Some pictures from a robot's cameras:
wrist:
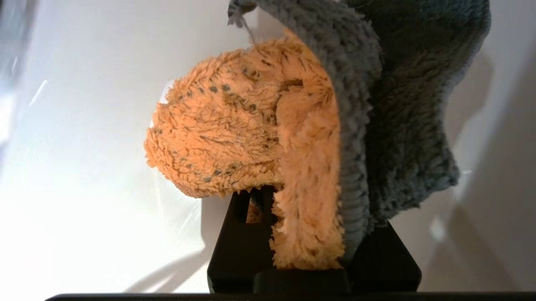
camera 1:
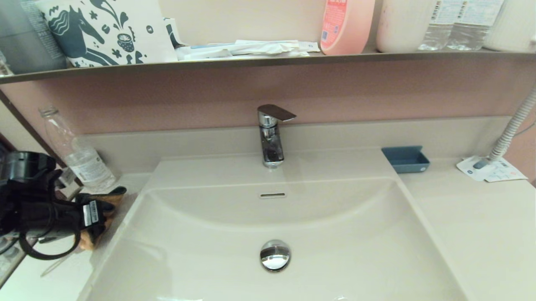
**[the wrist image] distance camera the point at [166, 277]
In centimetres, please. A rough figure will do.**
Looks like 16 centimetres.

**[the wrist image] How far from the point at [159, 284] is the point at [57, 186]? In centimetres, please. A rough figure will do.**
roughly 8 centimetres

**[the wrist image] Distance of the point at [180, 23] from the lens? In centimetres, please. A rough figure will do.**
13 centimetres.

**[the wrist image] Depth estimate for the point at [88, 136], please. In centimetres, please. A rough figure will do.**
14 centimetres from the camera.

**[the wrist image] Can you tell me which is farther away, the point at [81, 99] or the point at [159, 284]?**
It would be the point at [159, 284].

